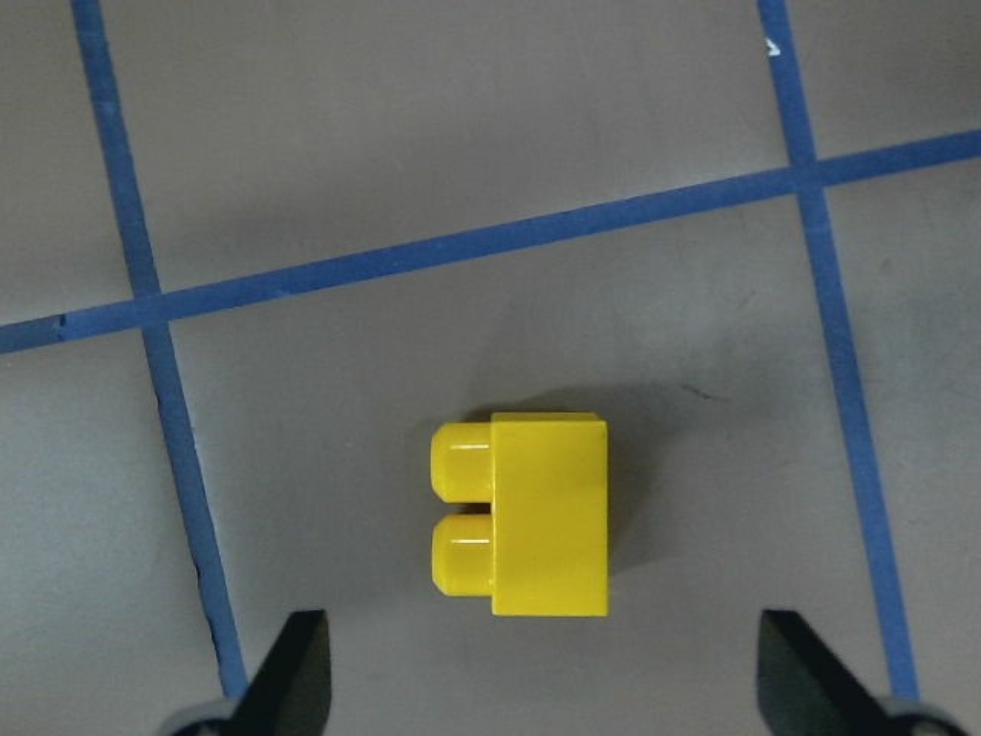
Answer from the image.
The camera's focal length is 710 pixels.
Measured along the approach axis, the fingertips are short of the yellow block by 65 millimetres.
